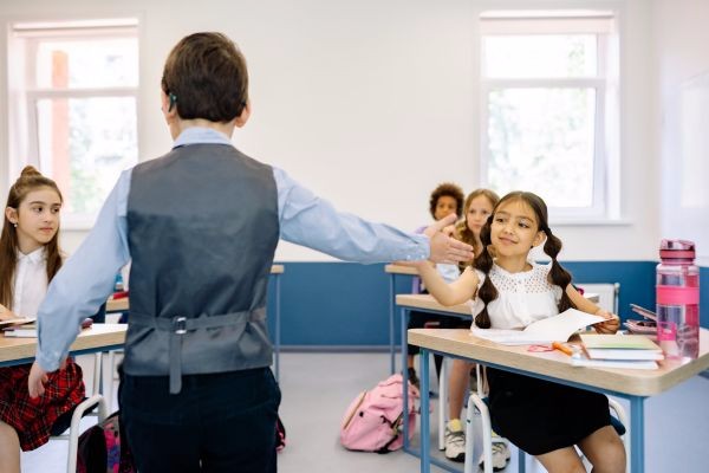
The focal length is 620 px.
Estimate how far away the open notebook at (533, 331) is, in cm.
160.1
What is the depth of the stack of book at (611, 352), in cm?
128.6
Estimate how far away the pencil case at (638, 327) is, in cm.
166.6
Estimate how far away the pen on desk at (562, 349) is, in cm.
141.8
